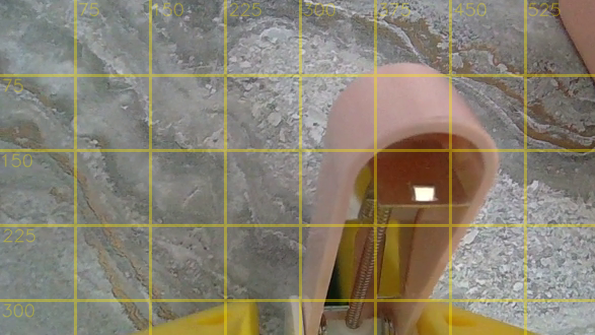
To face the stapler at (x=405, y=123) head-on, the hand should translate 0.8 cm to the right and 5.6 cm up.
